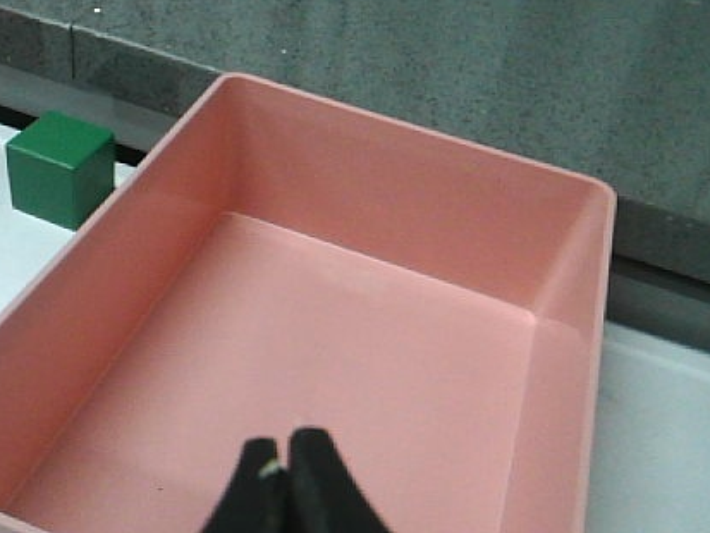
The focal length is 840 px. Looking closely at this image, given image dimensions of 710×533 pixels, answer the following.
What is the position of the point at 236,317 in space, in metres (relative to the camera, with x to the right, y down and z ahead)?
(-0.069, 0.030, 0.487)

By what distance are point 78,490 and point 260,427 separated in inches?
3.76

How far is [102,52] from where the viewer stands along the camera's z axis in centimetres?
52.8

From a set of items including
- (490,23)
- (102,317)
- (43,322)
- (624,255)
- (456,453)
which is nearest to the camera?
(43,322)

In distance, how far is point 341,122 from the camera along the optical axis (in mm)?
501

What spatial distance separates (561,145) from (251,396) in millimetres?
243

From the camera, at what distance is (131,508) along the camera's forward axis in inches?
15.01

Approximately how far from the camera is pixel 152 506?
0.385 meters

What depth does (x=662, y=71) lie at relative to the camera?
0.636 meters

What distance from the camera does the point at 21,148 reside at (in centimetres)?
49.9

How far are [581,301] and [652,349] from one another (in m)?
0.128

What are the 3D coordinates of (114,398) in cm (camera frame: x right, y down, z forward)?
(-12.3, 6.7, 42.6)

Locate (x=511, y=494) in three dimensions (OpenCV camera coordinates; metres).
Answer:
(0.076, 0.111, 0.424)

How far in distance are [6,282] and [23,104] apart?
15.8 cm

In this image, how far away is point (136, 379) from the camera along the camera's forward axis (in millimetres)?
438

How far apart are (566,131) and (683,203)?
83 millimetres

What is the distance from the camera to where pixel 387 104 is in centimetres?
52.8

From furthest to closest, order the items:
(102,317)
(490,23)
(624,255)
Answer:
(490,23) → (624,255) → (102,317)

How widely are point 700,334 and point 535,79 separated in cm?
19.6

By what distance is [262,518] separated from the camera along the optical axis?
0.088 meters

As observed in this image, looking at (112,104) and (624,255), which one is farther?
(112,104)

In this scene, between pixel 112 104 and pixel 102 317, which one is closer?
pixel 102 317

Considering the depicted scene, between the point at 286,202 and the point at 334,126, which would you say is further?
the point at 286,202
